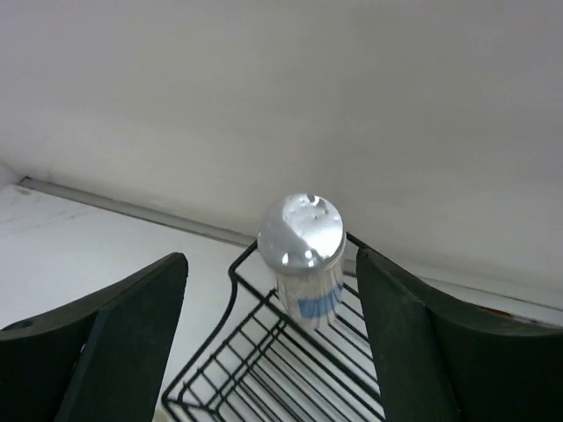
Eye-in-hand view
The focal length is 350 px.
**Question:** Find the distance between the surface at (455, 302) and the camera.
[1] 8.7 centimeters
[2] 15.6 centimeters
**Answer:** [1]

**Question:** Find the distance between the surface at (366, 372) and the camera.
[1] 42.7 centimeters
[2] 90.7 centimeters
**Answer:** [1]

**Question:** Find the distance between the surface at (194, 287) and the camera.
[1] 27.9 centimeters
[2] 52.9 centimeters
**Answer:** [2]

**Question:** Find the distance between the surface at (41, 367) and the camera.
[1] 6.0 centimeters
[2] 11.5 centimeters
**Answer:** [1]

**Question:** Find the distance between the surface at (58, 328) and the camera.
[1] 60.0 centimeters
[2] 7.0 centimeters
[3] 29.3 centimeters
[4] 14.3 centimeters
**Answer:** [2]

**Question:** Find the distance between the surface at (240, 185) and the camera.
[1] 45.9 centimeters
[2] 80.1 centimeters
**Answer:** [1]

